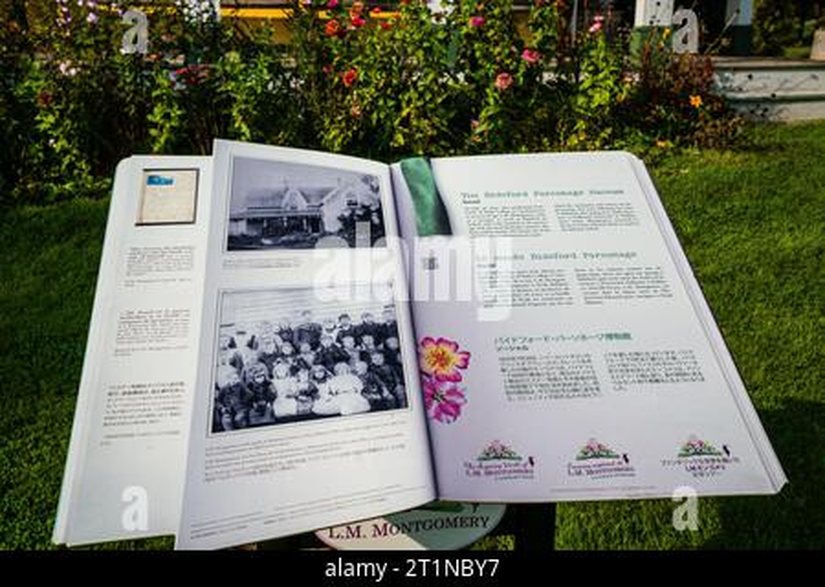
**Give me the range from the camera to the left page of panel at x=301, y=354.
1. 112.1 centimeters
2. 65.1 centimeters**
1

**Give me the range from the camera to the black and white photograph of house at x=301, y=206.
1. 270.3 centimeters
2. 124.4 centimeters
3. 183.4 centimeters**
2

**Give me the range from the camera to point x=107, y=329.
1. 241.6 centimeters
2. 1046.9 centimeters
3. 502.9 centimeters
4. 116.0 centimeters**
4

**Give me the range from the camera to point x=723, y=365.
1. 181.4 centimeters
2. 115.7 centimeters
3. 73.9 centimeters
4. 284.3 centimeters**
2

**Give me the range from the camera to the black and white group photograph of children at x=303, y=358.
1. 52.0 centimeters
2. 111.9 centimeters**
2

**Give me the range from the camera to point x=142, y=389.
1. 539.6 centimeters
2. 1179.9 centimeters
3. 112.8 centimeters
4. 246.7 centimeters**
3

